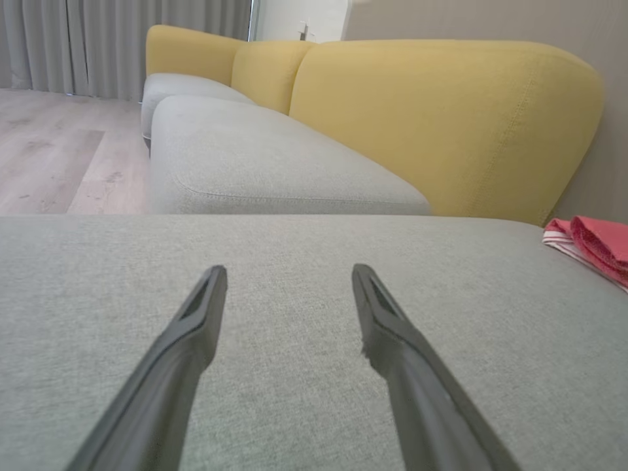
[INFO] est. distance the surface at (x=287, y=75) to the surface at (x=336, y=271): 150.2 cm
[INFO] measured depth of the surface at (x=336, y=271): 25.1 cm
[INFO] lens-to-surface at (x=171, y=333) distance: 7.3 cm
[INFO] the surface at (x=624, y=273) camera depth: 36.9 cm
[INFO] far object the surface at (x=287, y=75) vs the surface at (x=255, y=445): The surface at (x=287, y=75)
